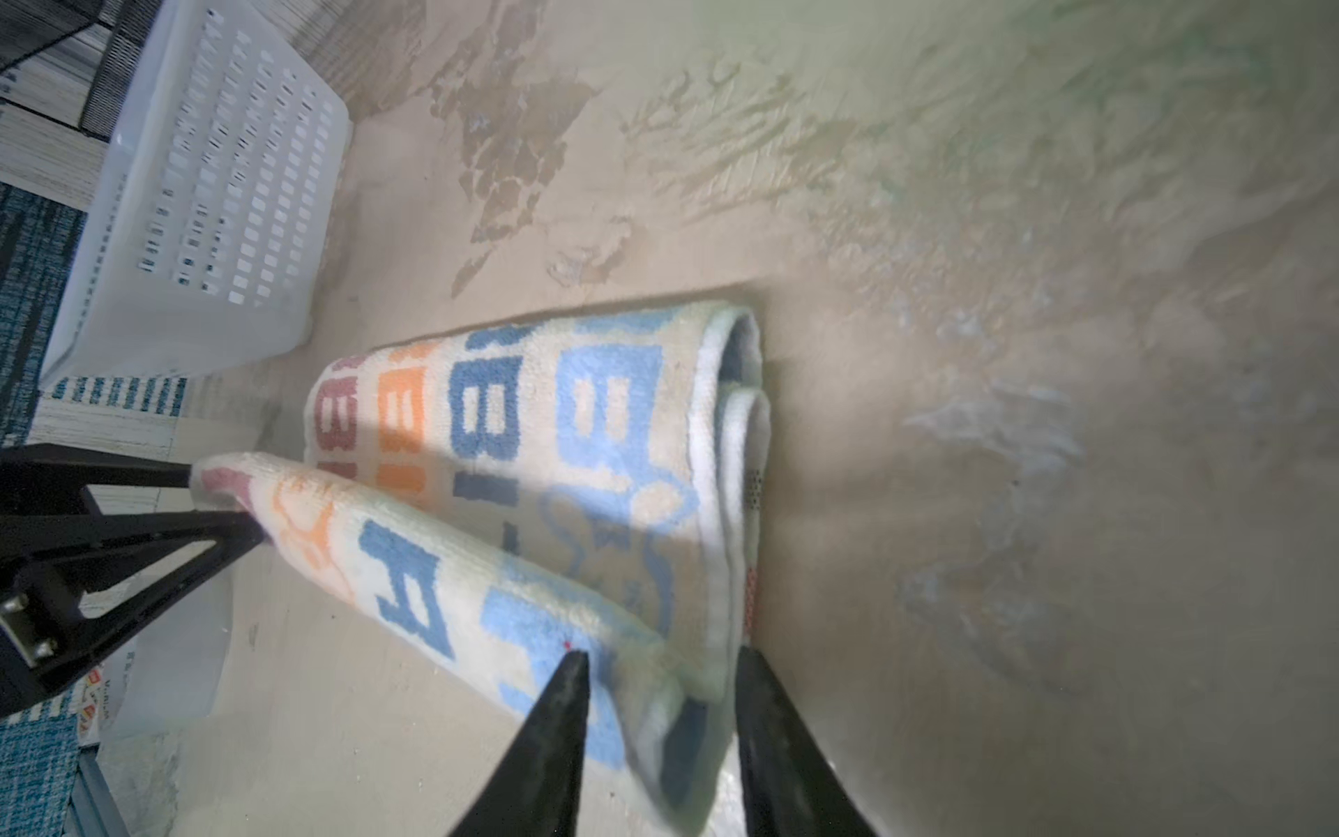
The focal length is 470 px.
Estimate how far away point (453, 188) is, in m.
0.27
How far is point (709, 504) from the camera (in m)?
0.12
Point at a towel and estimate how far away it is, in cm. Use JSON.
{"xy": [523, 495], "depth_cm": 16.1}
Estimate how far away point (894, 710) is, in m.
0.11
